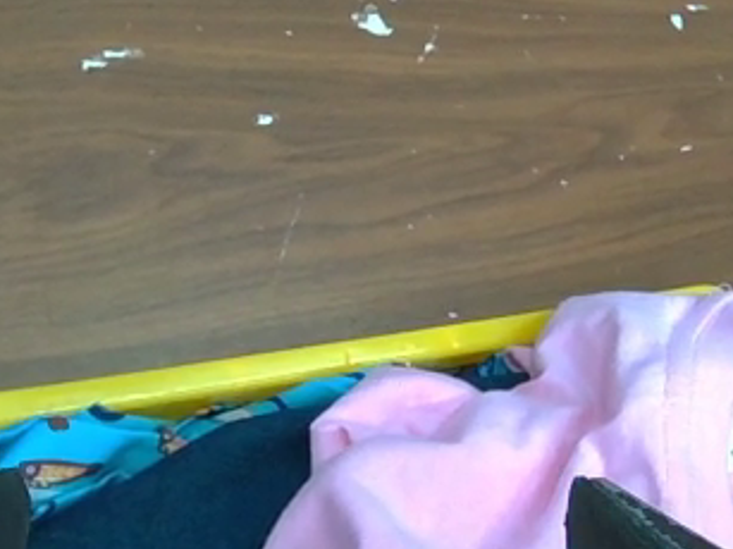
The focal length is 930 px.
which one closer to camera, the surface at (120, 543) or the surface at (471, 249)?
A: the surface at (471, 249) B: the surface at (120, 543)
B
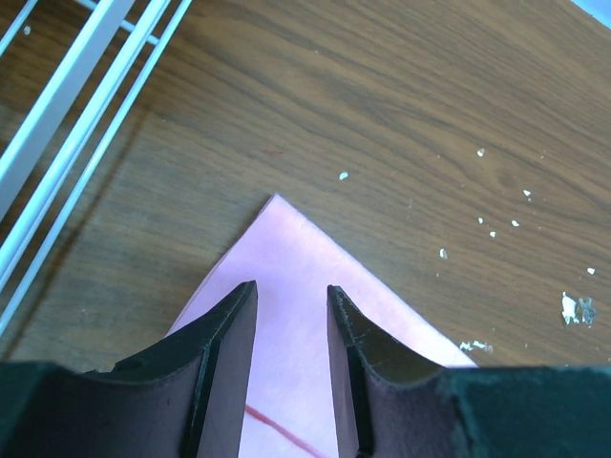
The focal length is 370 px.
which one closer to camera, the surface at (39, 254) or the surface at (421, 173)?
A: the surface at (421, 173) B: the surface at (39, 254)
B
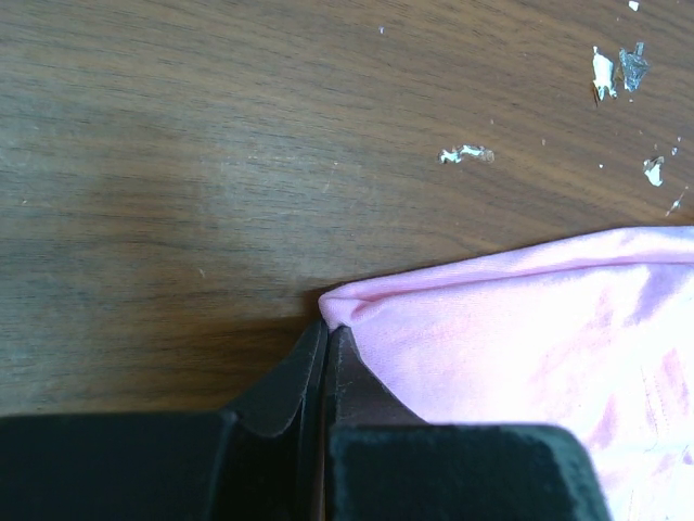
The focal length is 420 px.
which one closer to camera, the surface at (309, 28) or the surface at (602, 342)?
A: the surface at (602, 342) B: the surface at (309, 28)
B
